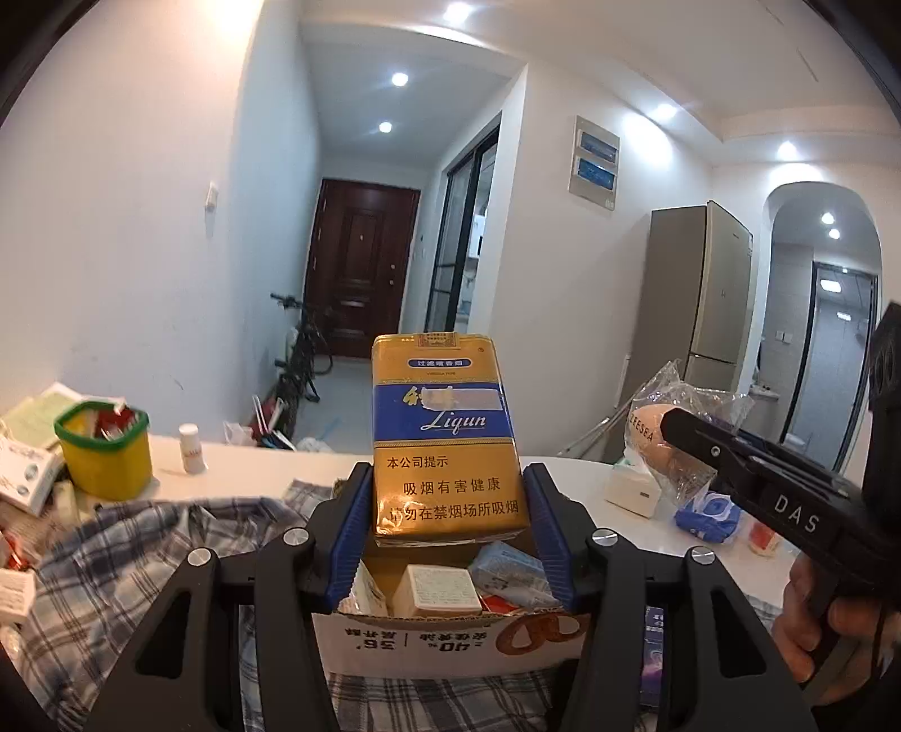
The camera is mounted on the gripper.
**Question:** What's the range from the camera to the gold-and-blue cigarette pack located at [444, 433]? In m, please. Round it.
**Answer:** 0.12m

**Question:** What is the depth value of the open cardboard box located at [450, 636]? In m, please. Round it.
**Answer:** 0.17m

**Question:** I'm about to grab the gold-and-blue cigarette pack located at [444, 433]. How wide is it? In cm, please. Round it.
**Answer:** 5cm

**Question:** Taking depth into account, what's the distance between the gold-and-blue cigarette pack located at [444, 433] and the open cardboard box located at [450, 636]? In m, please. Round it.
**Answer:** 0.14m

